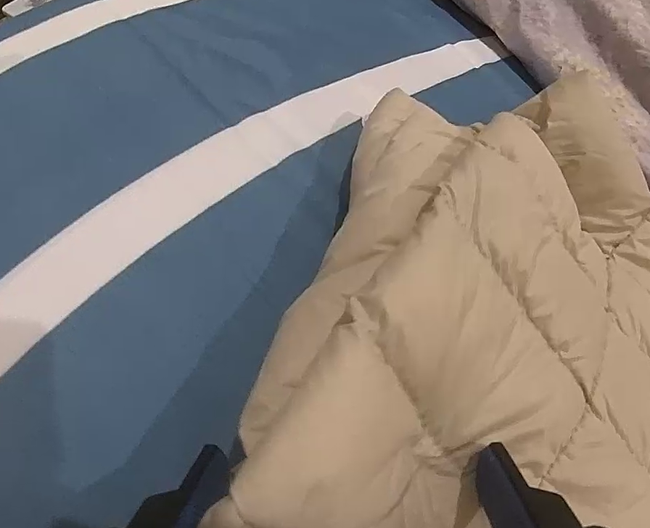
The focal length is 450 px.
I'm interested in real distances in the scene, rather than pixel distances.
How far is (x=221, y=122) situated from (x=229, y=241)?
6.0cm

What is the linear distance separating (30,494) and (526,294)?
16.7 centimetres

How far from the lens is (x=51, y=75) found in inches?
6.28

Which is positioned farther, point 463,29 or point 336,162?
point 463,29

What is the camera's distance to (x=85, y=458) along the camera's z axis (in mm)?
107

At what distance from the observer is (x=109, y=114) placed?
162mm

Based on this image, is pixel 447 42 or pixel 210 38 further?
pixel 447 42

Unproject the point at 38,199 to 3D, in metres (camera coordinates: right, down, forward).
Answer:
(-0.101, -0.027, 0.134)

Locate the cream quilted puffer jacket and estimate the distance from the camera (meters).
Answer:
[517,377], 0.124 meters

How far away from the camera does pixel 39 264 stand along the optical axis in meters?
0.125

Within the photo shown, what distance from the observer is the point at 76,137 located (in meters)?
0.151

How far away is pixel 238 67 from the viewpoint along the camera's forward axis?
0.671 ft

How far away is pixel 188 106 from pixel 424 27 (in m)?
0.229

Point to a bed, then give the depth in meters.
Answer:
(82, 174), 0.146 meters

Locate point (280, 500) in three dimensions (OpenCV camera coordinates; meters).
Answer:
(-0.010, 0.049, 0.084)

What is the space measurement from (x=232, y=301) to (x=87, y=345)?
0.166 feet

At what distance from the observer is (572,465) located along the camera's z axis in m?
0.122

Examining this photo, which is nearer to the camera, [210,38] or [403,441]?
[403,441]

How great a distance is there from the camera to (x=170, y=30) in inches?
7.88
